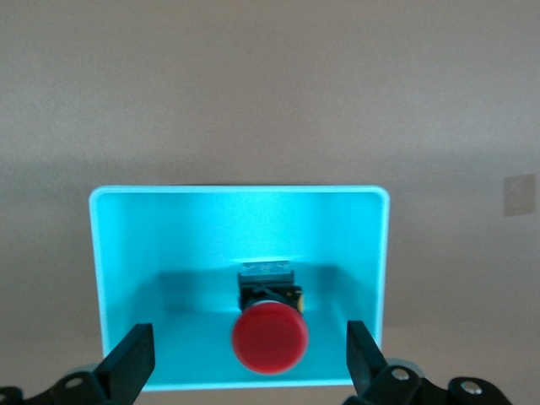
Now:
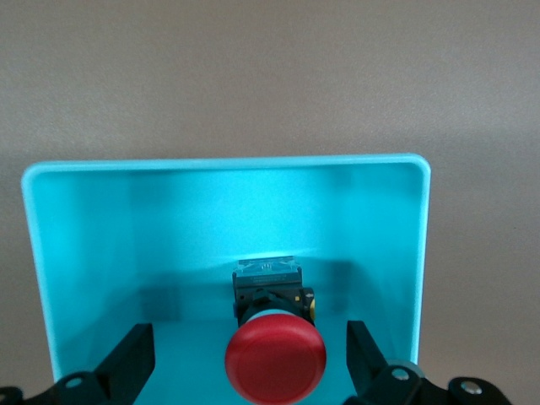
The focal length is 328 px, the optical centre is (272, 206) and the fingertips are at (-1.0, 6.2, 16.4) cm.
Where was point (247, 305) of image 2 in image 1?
[248, 296]
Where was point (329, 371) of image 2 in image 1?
[313, 349]
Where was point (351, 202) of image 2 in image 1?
[333, 219]
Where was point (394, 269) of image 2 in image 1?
[365, 274]
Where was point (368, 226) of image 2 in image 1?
[348, 238]
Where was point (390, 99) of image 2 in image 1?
[370, 134]
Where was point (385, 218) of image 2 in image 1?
[359, 233]
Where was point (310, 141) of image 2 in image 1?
[304, 167]
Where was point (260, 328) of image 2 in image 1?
[257, 314]
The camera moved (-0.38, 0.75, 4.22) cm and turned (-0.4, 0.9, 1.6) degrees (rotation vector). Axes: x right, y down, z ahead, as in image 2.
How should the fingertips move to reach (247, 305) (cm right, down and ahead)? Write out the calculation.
In image 1: (248, 296)
Lens distortion: small, but there's too little parallax to triangulate reliably
Depth: about 14.8 cm
Right of the camera = (x - centre x) * depth / focal length = (247 - 272) * 14.8 / 328 = -1.1 cm
Down from the camera = (y - centre y) * depth / focal length = (305 - 206) * 14.8 / 328 = 4.5 cm
From the fingertips = (right, down, depth) - fingertips = (-1.1, 4.5, 14.8) - (-1.0, 6.2, 16.4) = (-0.1, -1.7, -1.6) cm
Between the fingers? no
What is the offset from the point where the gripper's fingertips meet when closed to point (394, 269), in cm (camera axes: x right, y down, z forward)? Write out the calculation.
In image 1: (365, 274)
Lens distortion: small
With the camera's turn undone = (365, 274) rotated by (0.4, -0.9, -1.6) degrees = (361, 269)
Parallax in x = 361 - 394 = -33 px
Pixels from centre = 361 - 272 = 89 px
Depth = (focal length * move right - pixels from centre * move ahead) / parallax = (328 * (-0.38) - 89 * 4.22) / (-33) = (-124.64 - 375.58) / (-33) = -500.22 / (-33) = 15.2 cm
Right of the camera = (x - centre x) * depth / focal length = (394 - 272) * 15.2 / 328 = 5.7 cm
Down from the camera = (y - centre y) * depth / focal length = (269 - 206) * 15.2 / 328 = 2.9 cm
From the fingertips = (right, down, depth) - fingertips = (5.7, 2.9, 15.2) - (-1.0, 6.2, 16.4) = (6.7, -3.3, -1.2) cm
Between the fingers? no
